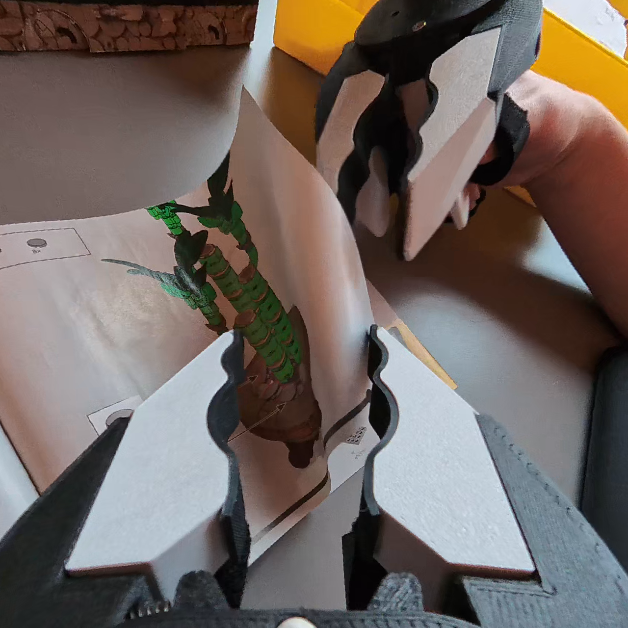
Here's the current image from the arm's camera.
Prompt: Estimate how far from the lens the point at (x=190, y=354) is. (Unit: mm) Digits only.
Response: 182

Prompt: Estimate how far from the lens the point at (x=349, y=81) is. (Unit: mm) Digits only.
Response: 209

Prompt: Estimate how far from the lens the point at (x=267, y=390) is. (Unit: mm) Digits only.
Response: 176

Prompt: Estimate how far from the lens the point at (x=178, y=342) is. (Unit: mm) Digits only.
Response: 183

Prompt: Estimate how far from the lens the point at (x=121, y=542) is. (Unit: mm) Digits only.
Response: 61

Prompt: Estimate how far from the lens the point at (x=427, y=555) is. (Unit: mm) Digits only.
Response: 59

